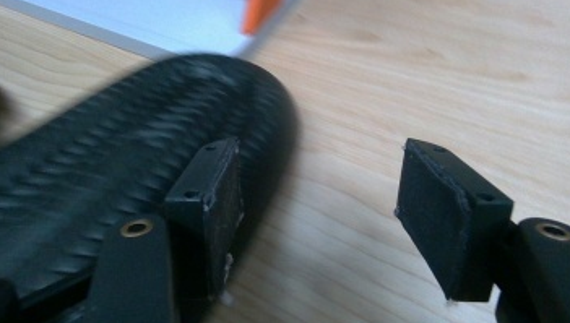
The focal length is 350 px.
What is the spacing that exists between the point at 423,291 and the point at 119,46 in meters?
0.209

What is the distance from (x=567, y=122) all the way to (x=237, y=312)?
0.182 m

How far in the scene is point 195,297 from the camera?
0.249 ft

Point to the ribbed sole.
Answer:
(88, 192)

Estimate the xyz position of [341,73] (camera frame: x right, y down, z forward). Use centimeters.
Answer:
(3.2, -5.0, 19.8)

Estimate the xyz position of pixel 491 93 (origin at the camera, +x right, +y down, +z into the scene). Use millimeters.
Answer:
(111, -37, 188)

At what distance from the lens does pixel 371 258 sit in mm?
140

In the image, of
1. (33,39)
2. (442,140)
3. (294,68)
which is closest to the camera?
(442,140)

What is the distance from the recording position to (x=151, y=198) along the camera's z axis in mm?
92

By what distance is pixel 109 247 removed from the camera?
0.201ft

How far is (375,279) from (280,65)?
0.126 metres

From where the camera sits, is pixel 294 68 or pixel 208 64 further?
pixel 294 68

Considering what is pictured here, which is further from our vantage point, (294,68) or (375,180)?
(294,68)

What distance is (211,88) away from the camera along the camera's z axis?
0.149 metres

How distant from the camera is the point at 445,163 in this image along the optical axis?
0.083 metres

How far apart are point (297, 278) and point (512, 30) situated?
20.4 cm

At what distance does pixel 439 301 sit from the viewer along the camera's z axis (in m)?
0.130

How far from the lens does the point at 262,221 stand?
14.9cm
